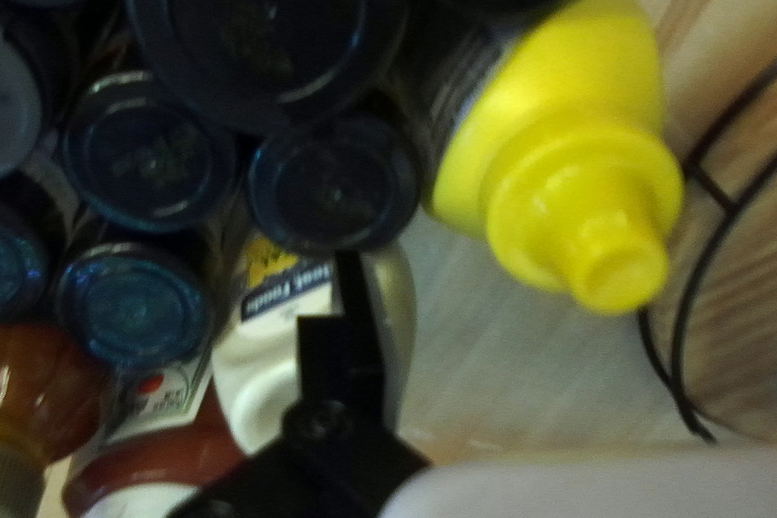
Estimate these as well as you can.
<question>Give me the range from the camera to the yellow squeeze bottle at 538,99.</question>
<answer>16.2cm</answer>
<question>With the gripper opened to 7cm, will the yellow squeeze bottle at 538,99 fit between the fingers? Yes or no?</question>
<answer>yes</answer>
